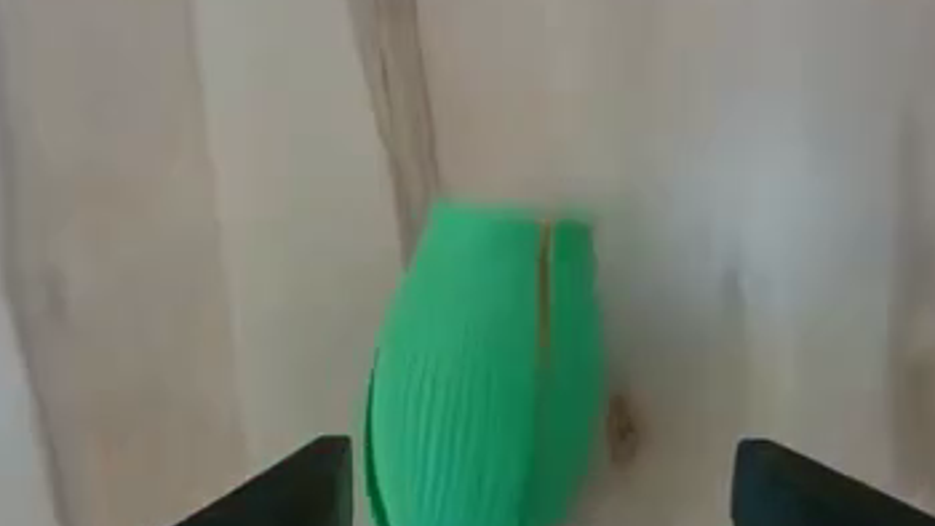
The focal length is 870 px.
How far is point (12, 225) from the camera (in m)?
0.249
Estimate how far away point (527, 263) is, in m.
0.191
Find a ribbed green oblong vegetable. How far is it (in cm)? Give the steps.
Location: (487, 380)
Edge pixels: (370, 394), (593, 434)
Apparent size = sqrt((593 - 370)^2 + (434 - 394)^2) = 227 px
Real size ≈ 5.2 cm
Depth = focal length * real size / apparent size = 870 * 5.2 / 227 = 19.9 cm
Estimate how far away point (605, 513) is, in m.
0.229
